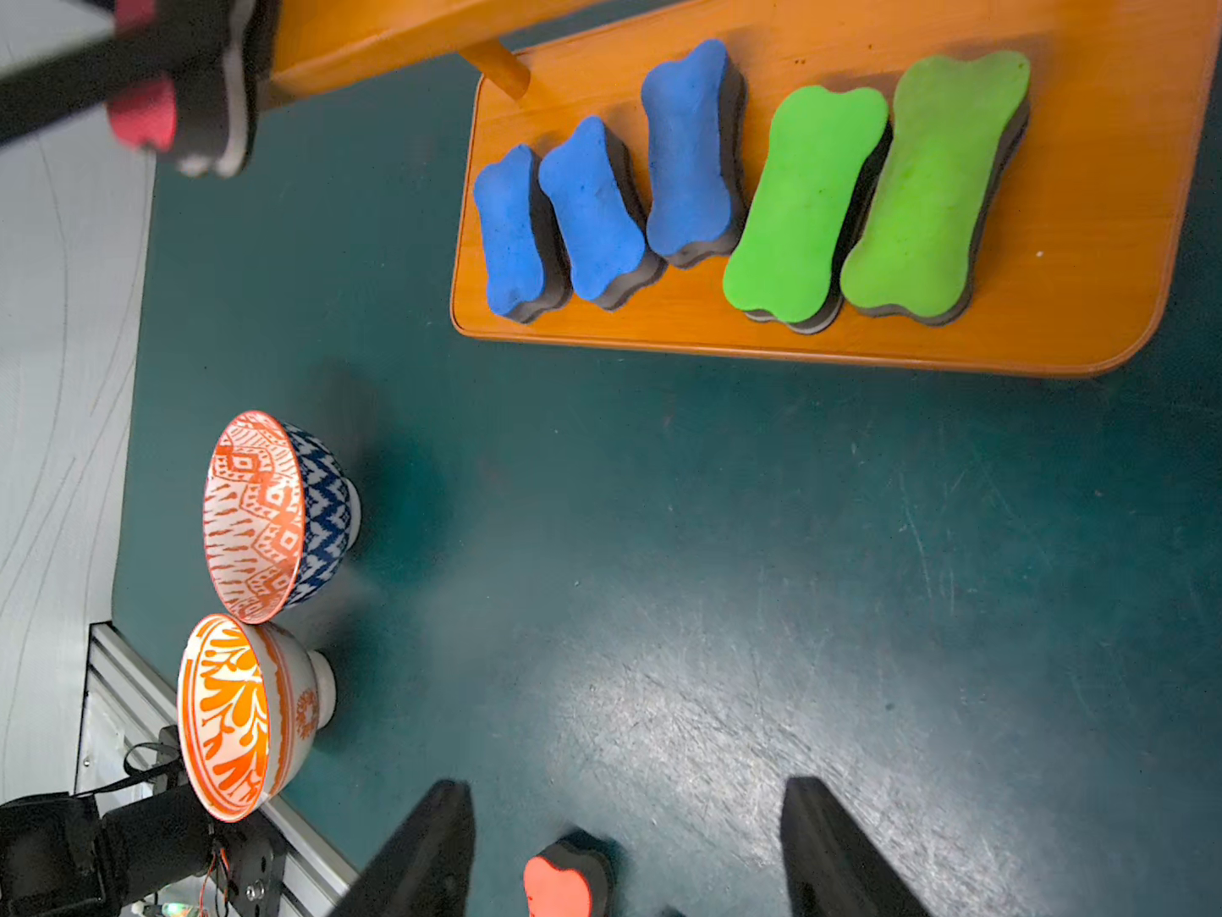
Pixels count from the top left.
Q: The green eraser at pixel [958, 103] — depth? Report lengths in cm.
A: Around 17.0 cm
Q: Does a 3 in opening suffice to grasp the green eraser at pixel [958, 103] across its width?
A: Yep
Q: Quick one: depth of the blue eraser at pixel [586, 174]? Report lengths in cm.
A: Around 24.5 cm
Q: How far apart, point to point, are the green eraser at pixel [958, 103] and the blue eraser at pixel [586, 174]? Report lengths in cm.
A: Around 13.7 cm
